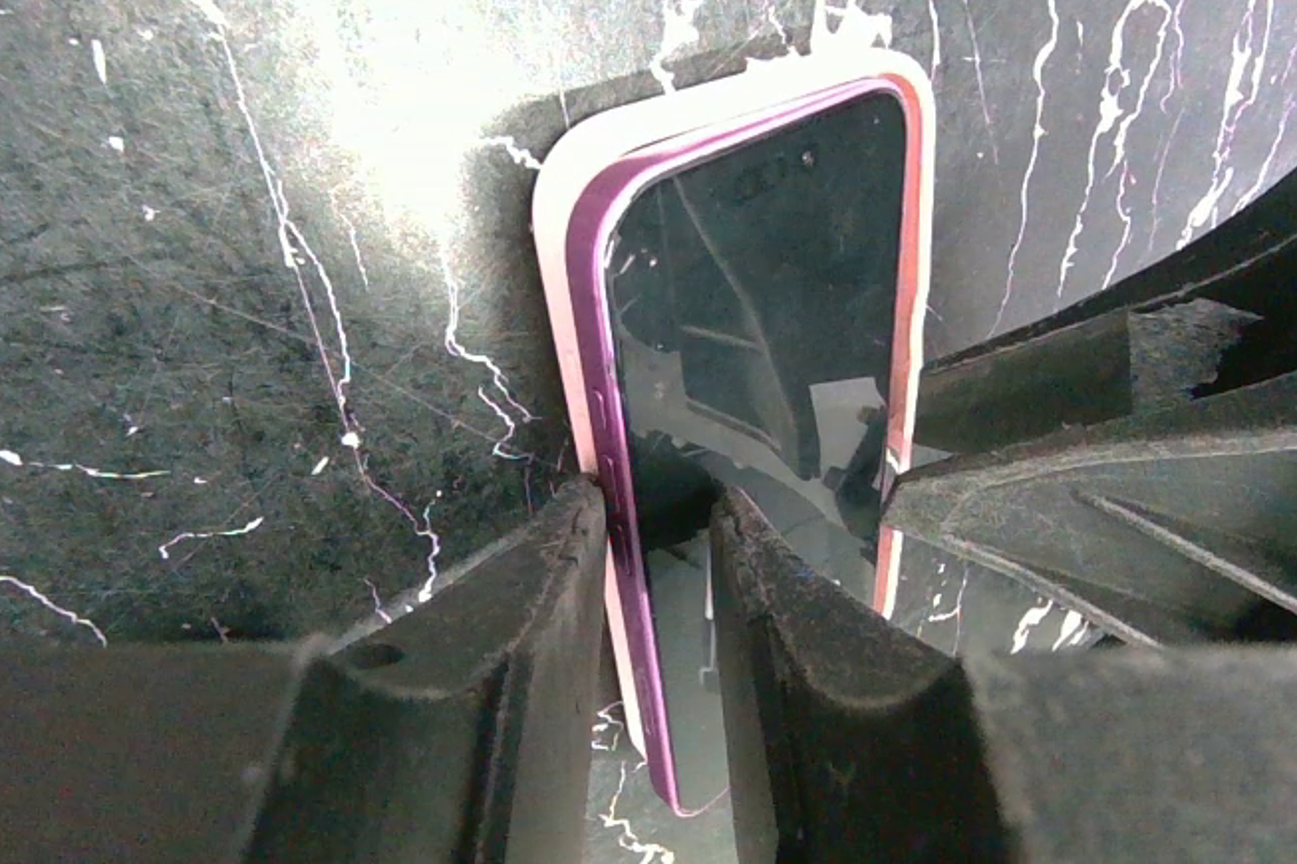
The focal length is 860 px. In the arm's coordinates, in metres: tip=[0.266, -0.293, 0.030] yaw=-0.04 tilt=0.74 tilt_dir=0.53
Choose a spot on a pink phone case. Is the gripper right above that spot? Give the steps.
Pink phone case: pixel (670, 157)
Going straight down, the gripper lands at: (656, 497)
Offset right in the picture ≈ -0.001 m
Offset up in the picture ≈ 0.060 m
Picture right, in the arm's axes = (cos(yaw), sin(yaw)) = (cos(-0.04), sin(-0.04)) = (0.999, -0.040)
Picture up, in the arm's axes = (-sin(yaw), cos(yaw)) = (0.040, 0.999)
Move = offset right × picture right + offset up × picture up = -0.001 × (0.999, -0.040) + 0.060 × (0.040, 0.999) = (0.001, 0.060) m
New position = tip + move = (0.266, -0.293) + (0.001, 0.060) = (0.267, -0.233) m
Distance to move = √(0.001² + 0.060²) = 0.060 m
Lined up (within 0.02 m)? 0.060 ≥ 0.02, so no
